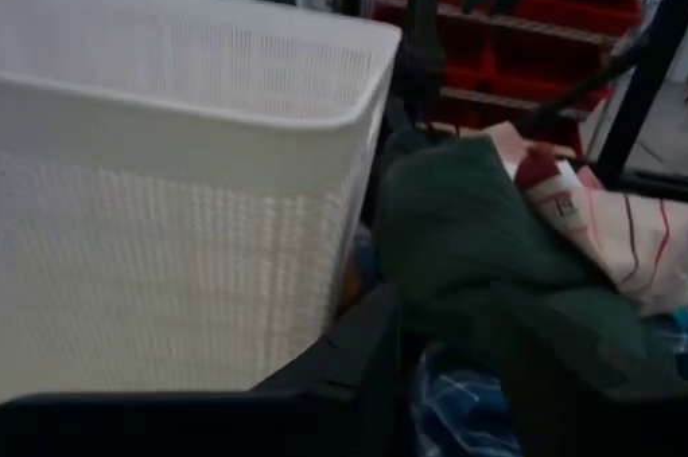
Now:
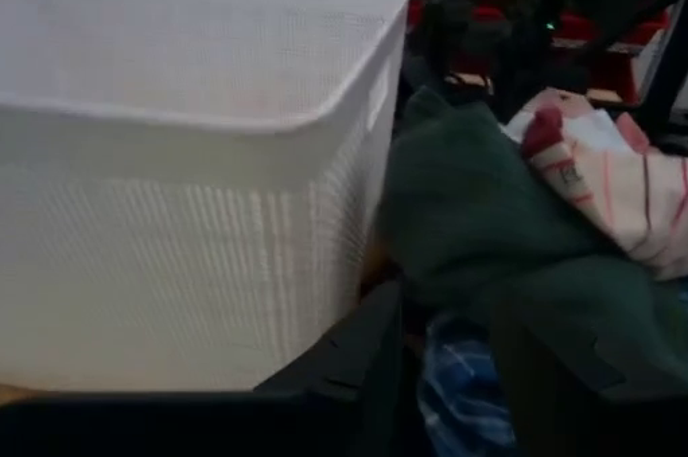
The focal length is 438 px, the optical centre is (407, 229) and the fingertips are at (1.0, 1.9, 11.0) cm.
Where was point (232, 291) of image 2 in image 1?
[228, 305]
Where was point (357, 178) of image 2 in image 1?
[353, 203]
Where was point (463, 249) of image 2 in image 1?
[466, 273]
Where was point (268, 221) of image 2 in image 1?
[278, 229]
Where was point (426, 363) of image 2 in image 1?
[421, 394]
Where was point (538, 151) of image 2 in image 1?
[534, 184]
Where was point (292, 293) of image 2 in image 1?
[290, 312]
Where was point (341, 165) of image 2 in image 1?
[349, 182]
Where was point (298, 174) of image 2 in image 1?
[316, 179]
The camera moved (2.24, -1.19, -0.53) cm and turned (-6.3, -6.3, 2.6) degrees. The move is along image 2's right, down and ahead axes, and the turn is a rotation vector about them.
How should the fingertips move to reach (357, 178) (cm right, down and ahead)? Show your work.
Same point in image 1: (353, 203)
Lens distortion: small
Corrected for the turn = (353, 203) rotated by (6.3, 6.3, -2.6) degrees = (399, 156)
Parallax in x = 399 - 357 = 42 px
Pixels from centre = 399 - 407 = -8 px
Depth = (focal length * move right - pixels from centre * move ahead) / parallax = (438 * 2.24 - (-8) * (-0.53)) / 42 = (981.12 - 4.24) / 42 = 976.88 / 42 = 23.3 cm
Right of the camera = (x - centre x) * depth / focal length = (357 - 407) * 23.3 / 438 = -2.7 cm
Down from the camera = (y - centre y) * depth / focal length = (178 - 229) * 23.3 / 438 = -2.7 cm
From the fingertips = (right, down, depth) - fingertips = (-2.7, -2.7, 23.3) - (1.0, 1.9, 11.0) = (-3.7, -4.6, 12.3) cm
Would closing now pinch that exact spot? no
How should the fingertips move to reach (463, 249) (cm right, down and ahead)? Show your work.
Same point in image 1: (466, 273)
Lens distortion: small
Corrected for the turn = (466, 273) rotated by (6.3, 6.3, -2.6) degrees = (516, 221)
Parallax in x = 516 - 463 = 53 px
Pixels from centre = 516 - 407 = 109 px
Depth = (focal length * move right - pixels from centre * move ahead) / parallax = (438 * 2.24 - 109 * (-0.53)) / 53 = (981.12 - (-57.77)) / 53 = 1038.89 / 53 = 19.6 cm
Right of the camera = (x - centre x) * depth / focal length = (463 - 407) * 19.6 / 438 = 2.5 cm
Down from the camera = (y - centre y) * depth / focal length = (249 - 229) * 19.6 / 438 = 0.9 cm
From the fingertips = (right, down, depth) - fingertips = (2.5, 0.9, 19.6) - (1.0, 1.9, 11.0) = (1.5, -1.0, 8.6) cm
Would closing now pinch that exact spot? no
